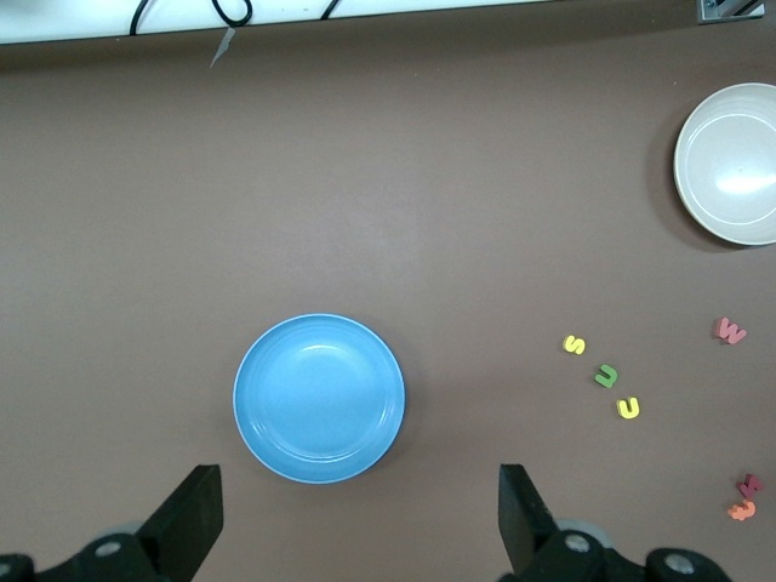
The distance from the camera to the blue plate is 56 cm.
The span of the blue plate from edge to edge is 20 cm.
